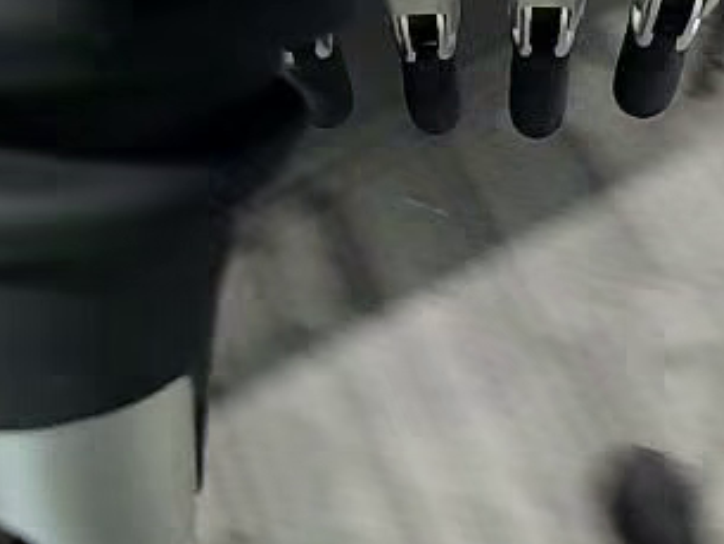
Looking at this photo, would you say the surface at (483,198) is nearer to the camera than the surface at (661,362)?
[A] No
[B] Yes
A
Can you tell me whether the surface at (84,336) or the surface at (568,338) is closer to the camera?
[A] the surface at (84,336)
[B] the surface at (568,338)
A
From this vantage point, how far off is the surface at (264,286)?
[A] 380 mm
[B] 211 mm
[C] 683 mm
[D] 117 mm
C
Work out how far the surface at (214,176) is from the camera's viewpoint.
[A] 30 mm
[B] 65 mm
B
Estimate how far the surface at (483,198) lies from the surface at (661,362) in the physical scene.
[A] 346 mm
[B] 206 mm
B
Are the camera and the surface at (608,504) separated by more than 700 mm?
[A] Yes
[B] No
B
